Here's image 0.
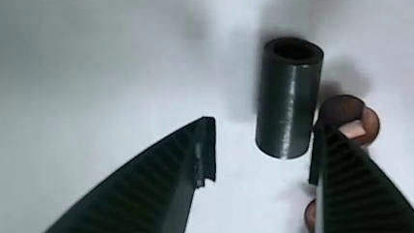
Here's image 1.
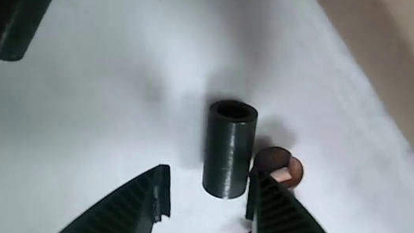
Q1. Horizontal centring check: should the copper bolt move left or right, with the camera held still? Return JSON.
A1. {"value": "left"}

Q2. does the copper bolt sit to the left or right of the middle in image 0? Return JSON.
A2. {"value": "right"}

